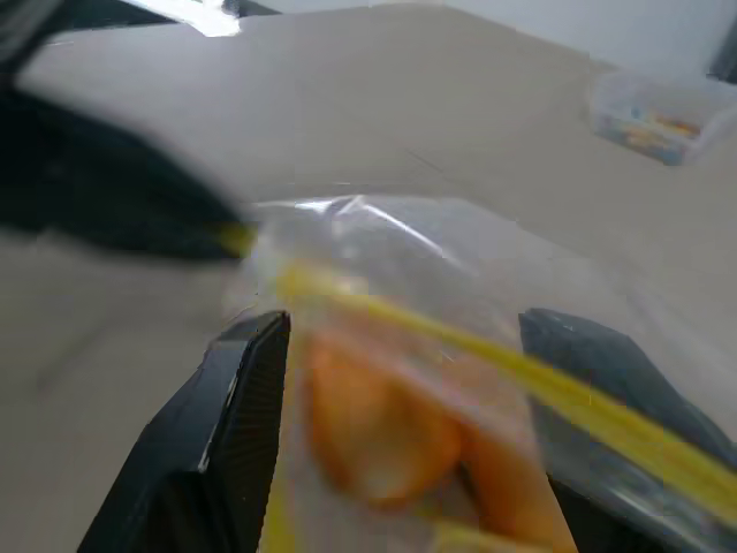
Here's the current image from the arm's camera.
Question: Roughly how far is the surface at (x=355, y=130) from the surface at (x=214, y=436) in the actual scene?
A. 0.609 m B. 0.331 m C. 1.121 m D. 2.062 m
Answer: B

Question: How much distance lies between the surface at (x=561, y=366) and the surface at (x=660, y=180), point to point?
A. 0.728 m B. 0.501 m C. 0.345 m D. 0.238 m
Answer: C

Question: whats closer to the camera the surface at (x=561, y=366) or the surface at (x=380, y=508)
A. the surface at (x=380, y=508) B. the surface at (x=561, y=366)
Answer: B

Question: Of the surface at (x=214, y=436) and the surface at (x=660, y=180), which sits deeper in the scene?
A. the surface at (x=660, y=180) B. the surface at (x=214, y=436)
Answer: A

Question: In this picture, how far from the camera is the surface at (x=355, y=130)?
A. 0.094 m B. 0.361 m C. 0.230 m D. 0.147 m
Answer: B

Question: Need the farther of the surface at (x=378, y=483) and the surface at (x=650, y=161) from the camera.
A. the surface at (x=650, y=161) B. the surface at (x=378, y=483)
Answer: A

